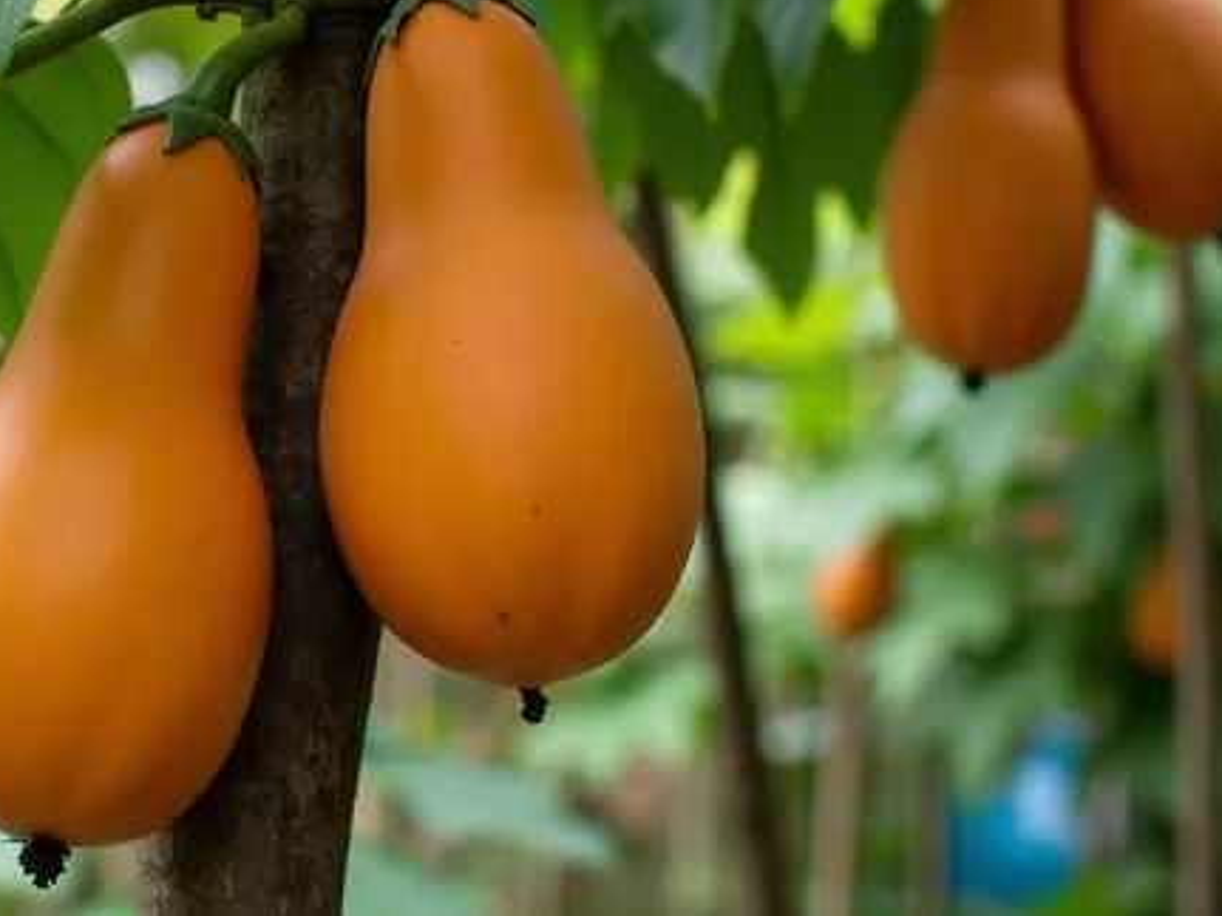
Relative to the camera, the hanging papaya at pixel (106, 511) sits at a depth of 75.8 centimetres.
